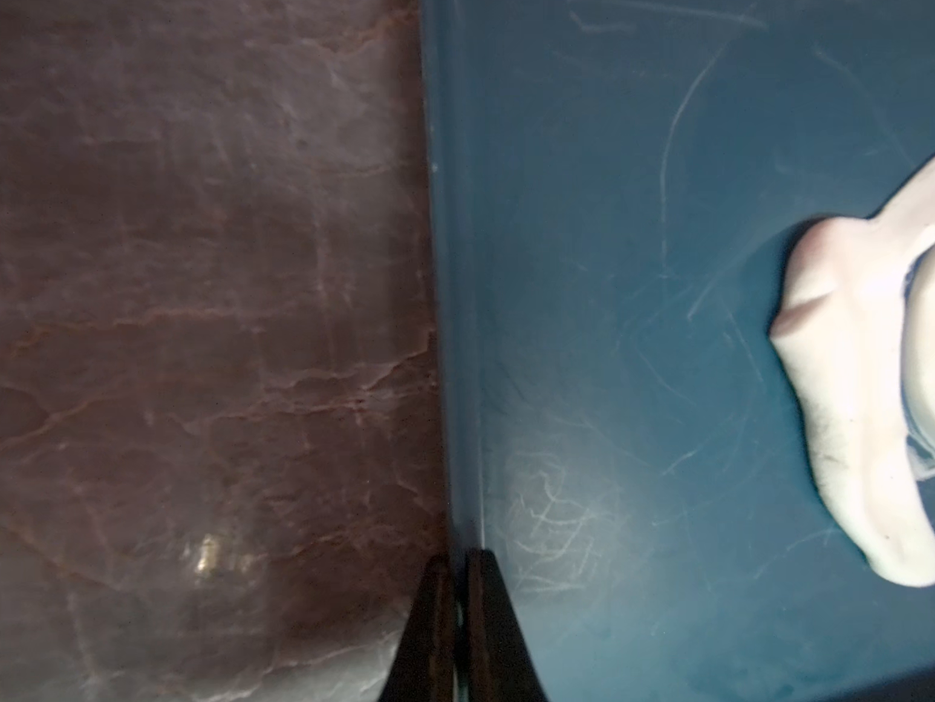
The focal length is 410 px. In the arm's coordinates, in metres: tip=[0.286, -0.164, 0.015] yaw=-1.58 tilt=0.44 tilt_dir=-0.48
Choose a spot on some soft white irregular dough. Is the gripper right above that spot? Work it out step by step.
Soft white irregular dough: at (838, 322)
Going straight down, the gripper lands at: (459, 563)
Gap right in the image ≈ 0.096 m
Gap up in the image ≈ 0.054 m
Image right, in the arm's axes = (cos(yaw), sin(yaw)) = (cos(-1.58), sin(-1.58)) = (-0.009, -1.000)
Image up, in the arm's axes = (-sin(yaw), cos(yaw)) = (1.000, -0.009)
Move = gap right × image right + gap up × image up = 0.096 × (-0.009, -1.000) + 0.054 × (1.000, -0.009) = (0.053, -0.096) m
Target = tip + move = (0.286, -0.164) + (0.053, -0.096) = (0.339, -0.260) m
Length of the move = √(0.053² + (-0.096)²) = 0.110 m
Lined up (within 0.02 m)? 0.110 ≥ 0.02, so no
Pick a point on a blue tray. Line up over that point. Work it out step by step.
Blue tray: at (653, 123)
Going straight down, the gripper lands at: (459, 563)
Gap right in the image ≈ 0.044 m
Gap up in the image ≈ 0.097 m
Image right, in the arm's axes = (cos(yaw), sin(yaw)) = (cos(-1.58), sin(-1.58)) = (-0.009, -1.000)
Image up, in the arm's axes = (-sin(yaw), cos(yaw)) = (1.000, -0.009)
Move = gap right × image right + gap up × image up = 0.044 × (-0.009, -1.000) + 0.097 × (1.000, -0.009) = (0.097, -0.045) m
Target = tip + move = (0.286, -0.164) + (0.097, -0.045) = (0.383, -0.209) m
Length of the move = √(0.097² + (-0.045)²) = 0.107 m
Lined up to begin with (within 0.02 m)? 0.107 ≥ 0.02, so no
